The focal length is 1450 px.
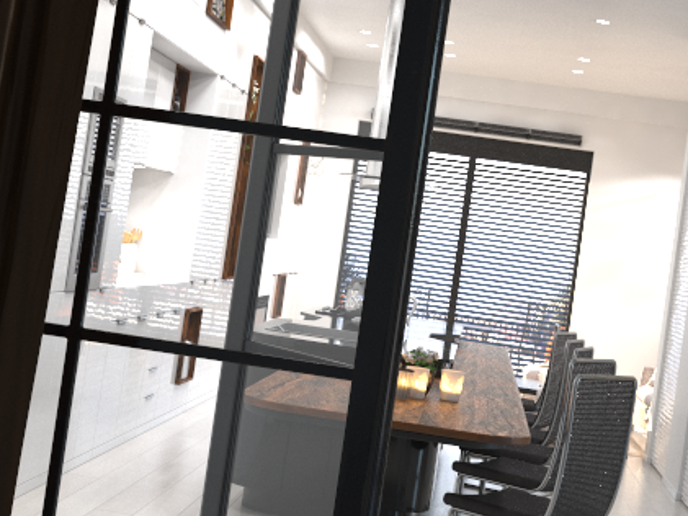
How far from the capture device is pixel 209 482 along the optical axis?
3.26 meters

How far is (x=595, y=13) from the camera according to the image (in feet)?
35.8

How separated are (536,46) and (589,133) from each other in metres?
2.81

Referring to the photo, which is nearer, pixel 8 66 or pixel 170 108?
pixel 8 66

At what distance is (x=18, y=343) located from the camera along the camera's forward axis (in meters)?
2.89

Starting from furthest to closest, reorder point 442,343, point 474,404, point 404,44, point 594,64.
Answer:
point 594,64 → point 442,343 → point 474,404 → point 404,44

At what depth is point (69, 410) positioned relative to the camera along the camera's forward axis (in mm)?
3285

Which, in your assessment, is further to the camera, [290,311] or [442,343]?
[442,343]

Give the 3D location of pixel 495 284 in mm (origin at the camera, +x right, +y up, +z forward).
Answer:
(1680, -295, 16051)

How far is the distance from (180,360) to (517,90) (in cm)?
1270

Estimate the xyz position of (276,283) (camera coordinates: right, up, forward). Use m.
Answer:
(-0.15, -0.06, 3.24)

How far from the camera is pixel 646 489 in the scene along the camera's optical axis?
32.4ft

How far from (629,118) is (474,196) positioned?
73.8 inches

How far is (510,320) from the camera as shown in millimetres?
16036

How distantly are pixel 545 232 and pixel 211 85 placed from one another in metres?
13.0

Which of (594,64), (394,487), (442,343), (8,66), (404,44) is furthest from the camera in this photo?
(594,64)

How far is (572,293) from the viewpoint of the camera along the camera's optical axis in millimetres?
15731

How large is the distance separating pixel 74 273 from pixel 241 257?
38cm

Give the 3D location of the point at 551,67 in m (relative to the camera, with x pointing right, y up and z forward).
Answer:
(2.05, 1.88, 14.22)

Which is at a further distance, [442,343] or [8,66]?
[442,343]

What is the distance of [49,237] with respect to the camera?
288cm

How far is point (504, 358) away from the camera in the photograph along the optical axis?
29.8 feet

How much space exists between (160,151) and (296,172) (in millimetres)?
313
